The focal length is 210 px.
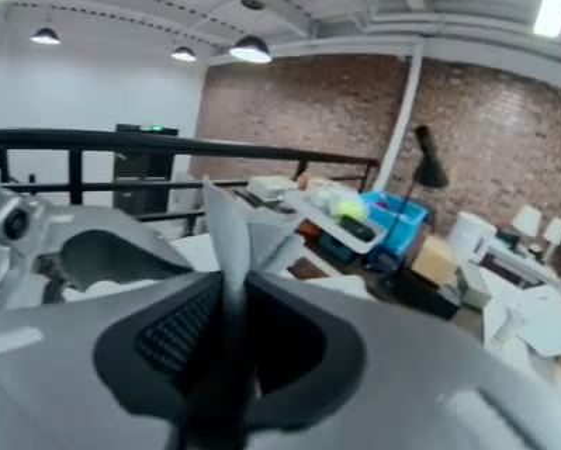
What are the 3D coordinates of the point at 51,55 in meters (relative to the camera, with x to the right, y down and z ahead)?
(-4.956, -3.451, 1.902)

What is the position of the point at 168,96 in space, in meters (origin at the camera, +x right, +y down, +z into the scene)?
(-3.091, -3.531, 4.591)

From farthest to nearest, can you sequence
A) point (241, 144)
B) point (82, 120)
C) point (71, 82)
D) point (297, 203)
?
point (82, 120) → point (71, 82) → point (241, 144) → point (297, 203)

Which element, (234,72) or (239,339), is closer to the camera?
(239,339)

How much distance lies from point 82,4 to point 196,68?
3476 millimetres

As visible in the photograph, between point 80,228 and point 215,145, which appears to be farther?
point 215,145

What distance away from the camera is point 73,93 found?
9.195ft

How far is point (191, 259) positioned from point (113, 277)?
0.42 meters

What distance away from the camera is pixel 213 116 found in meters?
4.99

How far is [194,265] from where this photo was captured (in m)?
0.52

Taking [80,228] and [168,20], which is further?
[168,20]

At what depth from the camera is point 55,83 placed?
7.724 feet

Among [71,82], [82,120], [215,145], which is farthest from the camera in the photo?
[82,120]

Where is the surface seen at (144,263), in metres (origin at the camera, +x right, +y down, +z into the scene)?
(-0.091, 0.031, 0.129)

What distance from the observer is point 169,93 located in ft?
14.95

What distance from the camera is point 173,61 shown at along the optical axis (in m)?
4.07

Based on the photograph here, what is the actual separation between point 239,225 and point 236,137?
15.848ft

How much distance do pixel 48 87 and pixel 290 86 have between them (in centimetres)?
555.4

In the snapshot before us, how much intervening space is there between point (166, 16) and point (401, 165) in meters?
4.60

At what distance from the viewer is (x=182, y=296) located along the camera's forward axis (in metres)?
0.08

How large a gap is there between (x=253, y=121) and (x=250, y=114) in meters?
0.21

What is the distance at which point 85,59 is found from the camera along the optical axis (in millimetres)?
2524

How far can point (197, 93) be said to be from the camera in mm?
5157
